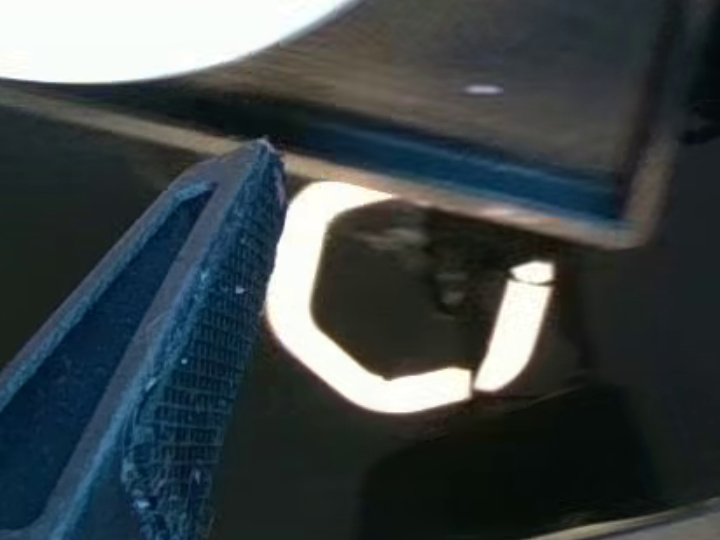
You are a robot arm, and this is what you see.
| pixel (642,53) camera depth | 18.6 centimeters. |
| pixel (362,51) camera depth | 19.5 centimeters. |
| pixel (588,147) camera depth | 19.4 centimeters. |
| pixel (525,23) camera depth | 18.8 centimeters. |
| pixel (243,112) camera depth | 20.4 centimeters. |
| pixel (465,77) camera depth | 19.3 centimeters. |
